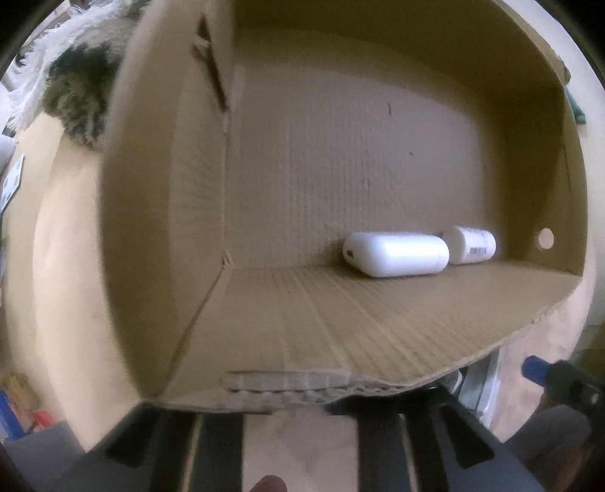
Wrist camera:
- Determine the distance from the surface at (249,201) to the surface at (413,196).
- 0.110m
- Not the pixel distance, the real one: how far is the surface at (377,142) from the cardboard box near (378,322)?
- 0.123m
- Of the cardboard box near (378,322) and the surface at (413,196), which lies nearer to the camera?
- the cardboard box near (378,322)
- Camera distance of the surface at (361,175)?
- 0.138m
- what is distance of the surface at (442,101) to the camera
- 0.141m
